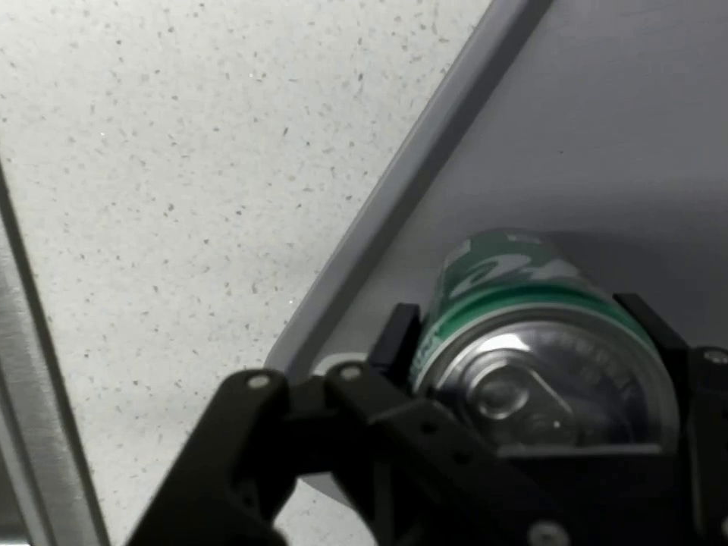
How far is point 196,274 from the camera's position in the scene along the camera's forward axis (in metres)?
0.261

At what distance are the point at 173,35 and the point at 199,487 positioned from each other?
19.8 cm

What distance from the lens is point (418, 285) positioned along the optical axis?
24.8 cm

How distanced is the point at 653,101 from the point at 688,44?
0.078 ft

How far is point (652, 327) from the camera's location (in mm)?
137

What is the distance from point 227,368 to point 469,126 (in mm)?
160

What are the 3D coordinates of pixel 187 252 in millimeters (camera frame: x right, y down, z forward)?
(-79, -9, 258)

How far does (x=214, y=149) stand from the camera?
0.242m

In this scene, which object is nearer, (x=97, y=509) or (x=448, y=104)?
(x=448, y=104)

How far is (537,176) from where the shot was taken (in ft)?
0.750

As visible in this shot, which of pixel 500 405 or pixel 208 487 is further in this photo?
pixel 500 405

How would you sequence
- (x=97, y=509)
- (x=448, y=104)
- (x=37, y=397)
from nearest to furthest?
(x=448, y=104) < (x=37, y=397) < (x=97, y=509)

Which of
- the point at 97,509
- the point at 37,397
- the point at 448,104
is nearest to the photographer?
the point at 448,104

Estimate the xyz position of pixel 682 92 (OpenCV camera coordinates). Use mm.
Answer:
(127, -72, 212)

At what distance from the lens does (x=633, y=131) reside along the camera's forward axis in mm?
219

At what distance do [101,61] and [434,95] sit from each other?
137 mm

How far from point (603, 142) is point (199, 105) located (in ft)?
0.551

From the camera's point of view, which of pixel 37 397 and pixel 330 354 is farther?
pixel 37 397

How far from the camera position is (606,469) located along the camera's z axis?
0.091 metres

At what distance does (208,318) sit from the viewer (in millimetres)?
267

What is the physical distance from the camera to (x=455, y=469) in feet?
0.279

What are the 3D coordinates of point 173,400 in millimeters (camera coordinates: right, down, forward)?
(-94, 63, 283)

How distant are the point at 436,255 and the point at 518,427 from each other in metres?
0.131
